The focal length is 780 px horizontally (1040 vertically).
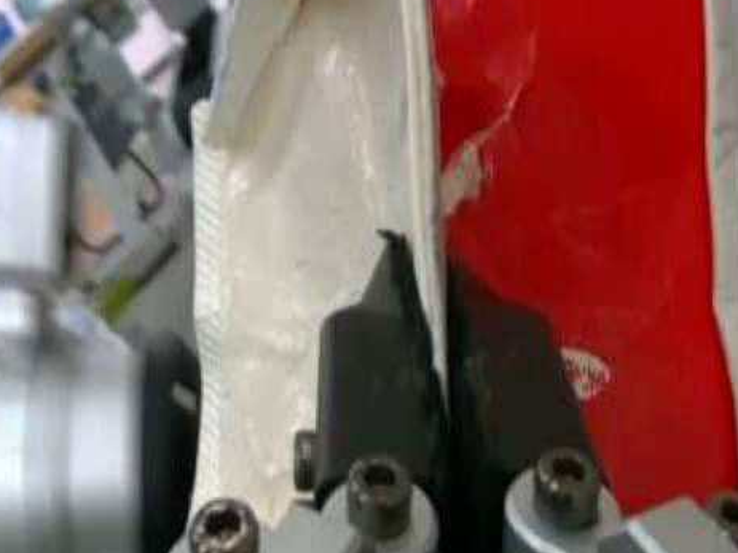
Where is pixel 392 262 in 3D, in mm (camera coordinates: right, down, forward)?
(4, -2, 126)

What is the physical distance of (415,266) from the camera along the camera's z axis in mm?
124

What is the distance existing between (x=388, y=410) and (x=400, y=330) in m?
0.01

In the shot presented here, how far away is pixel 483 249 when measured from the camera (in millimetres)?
152

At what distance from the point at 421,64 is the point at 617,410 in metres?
0.07

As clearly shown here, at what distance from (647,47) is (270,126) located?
7.7 cm

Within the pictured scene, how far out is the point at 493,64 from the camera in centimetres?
15.2

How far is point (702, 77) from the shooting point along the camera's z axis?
162mm

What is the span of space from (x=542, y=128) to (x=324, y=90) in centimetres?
4.3

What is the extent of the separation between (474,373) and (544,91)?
6.5 centimetres

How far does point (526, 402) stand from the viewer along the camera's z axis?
0.332ft

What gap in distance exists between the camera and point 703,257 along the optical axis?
0.16 meters

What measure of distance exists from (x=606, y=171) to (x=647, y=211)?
0.01 metres

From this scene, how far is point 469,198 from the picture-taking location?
15.1 cm

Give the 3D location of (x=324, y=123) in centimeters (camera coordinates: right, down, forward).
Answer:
(-0.9, -2.2, 14.8)

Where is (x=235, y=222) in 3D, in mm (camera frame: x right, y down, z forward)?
(-28, -8, 162)

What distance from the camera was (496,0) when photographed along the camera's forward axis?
0.15m

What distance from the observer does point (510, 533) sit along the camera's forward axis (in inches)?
3.41
